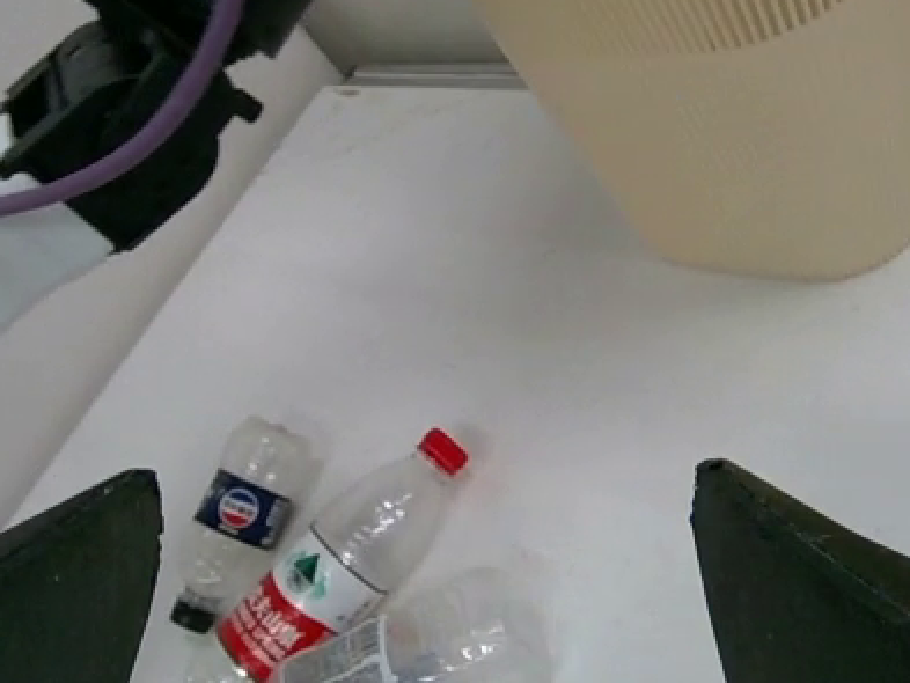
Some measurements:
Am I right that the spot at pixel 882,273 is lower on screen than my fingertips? No.
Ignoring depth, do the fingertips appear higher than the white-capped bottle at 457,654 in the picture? Yes.
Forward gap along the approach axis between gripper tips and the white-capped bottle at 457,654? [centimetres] 12.9 cm.
